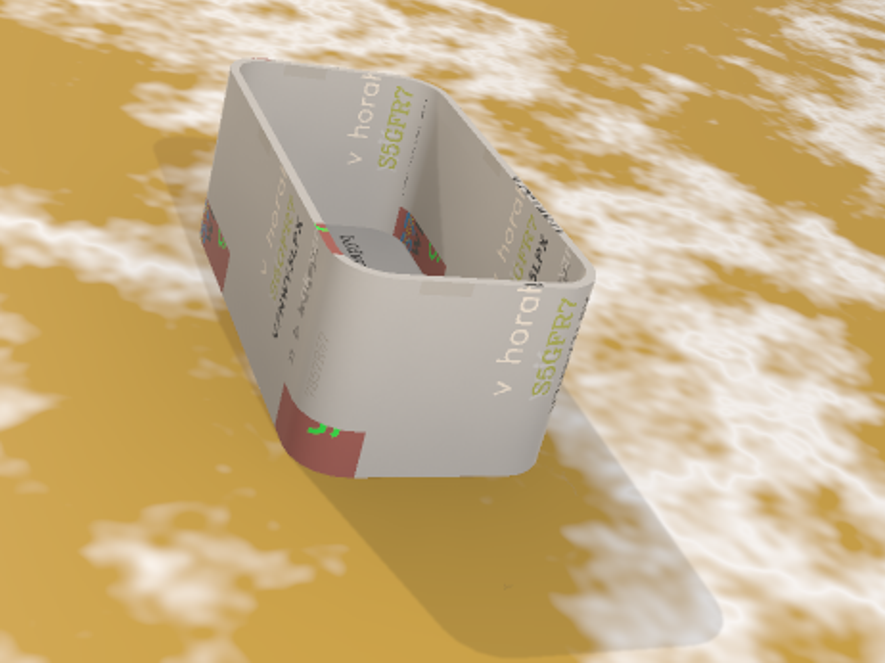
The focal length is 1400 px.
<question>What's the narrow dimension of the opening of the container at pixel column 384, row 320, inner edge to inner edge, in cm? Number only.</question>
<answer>4.2</answer>
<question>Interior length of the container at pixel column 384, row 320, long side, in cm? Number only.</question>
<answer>8.4</answer>
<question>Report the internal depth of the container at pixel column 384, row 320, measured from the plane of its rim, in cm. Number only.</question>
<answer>3.4</answer>
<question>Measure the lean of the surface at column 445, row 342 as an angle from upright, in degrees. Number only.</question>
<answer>0</answer>
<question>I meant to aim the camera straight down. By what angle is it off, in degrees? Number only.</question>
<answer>62</answer>
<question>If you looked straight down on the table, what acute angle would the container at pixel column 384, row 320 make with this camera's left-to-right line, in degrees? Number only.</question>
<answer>71</answer>
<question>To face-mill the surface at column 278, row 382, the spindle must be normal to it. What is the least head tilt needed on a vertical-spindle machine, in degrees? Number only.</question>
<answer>90</answer>
